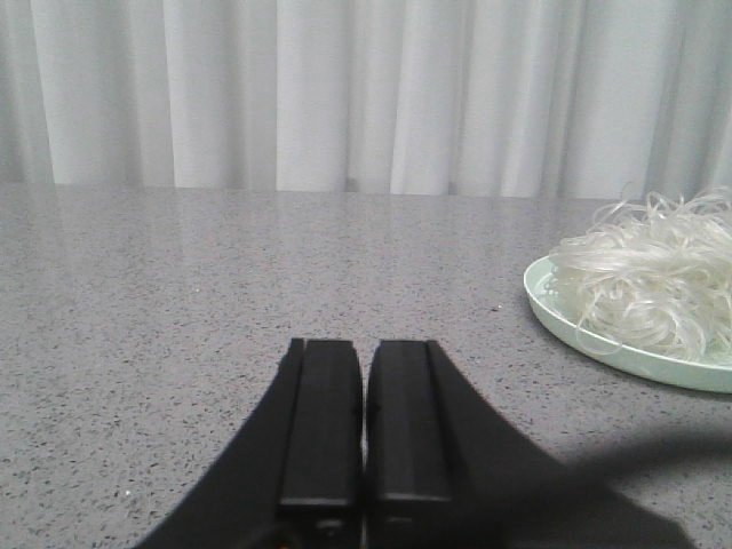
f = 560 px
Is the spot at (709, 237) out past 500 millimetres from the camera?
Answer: no
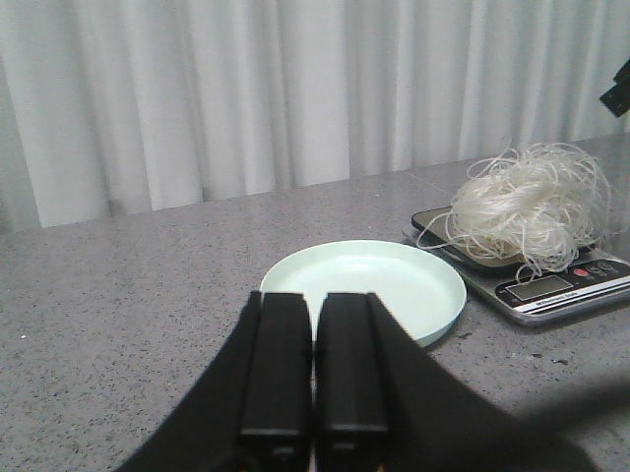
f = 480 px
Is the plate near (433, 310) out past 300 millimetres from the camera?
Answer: yes
